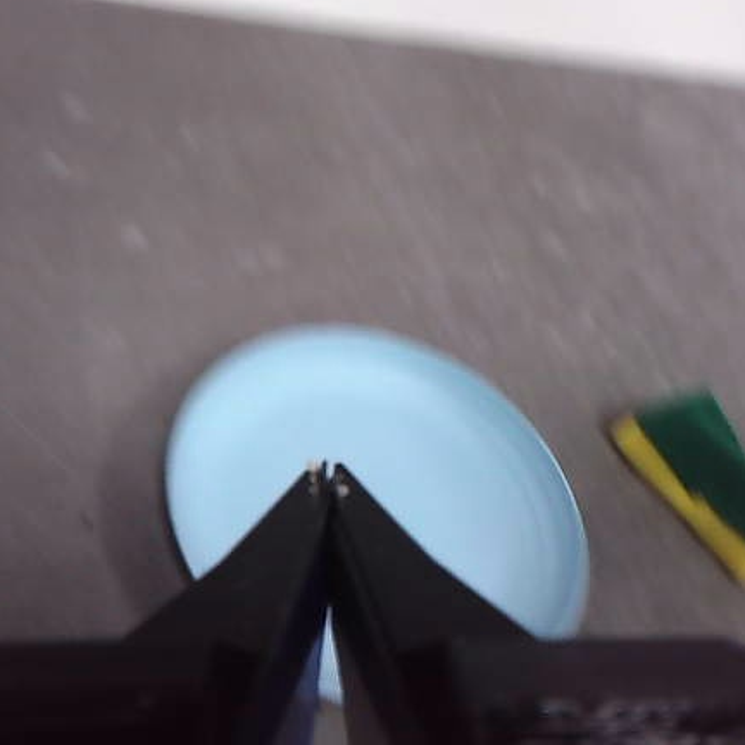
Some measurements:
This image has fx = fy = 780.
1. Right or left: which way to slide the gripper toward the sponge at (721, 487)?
right
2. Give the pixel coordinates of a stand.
not in this picture
